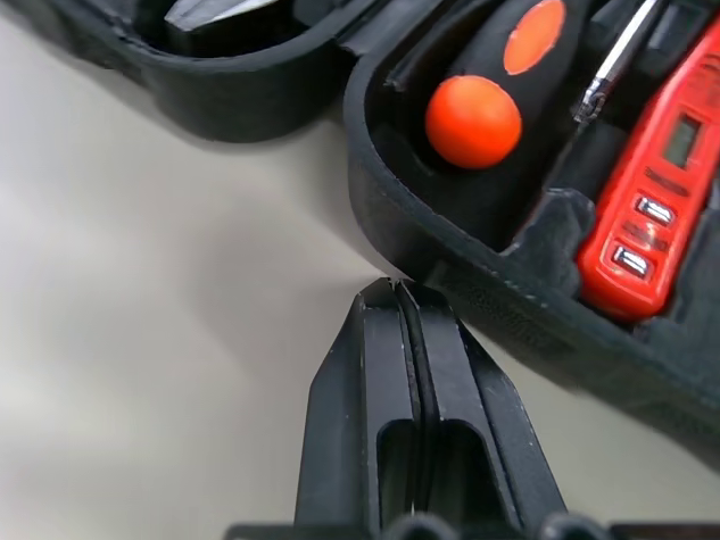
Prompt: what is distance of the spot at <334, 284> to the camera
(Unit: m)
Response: 0.100 m

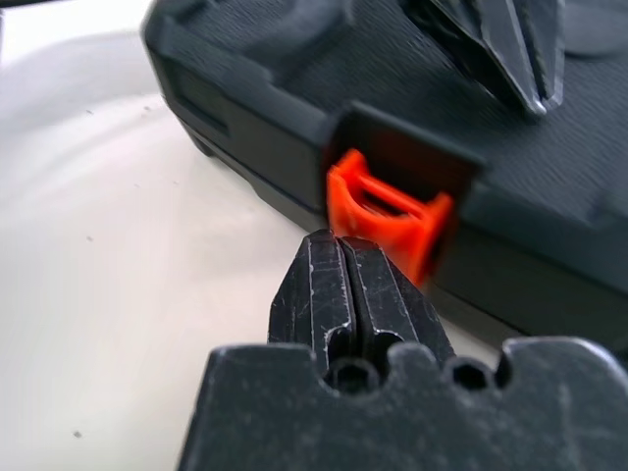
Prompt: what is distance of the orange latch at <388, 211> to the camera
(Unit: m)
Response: 0.099 m

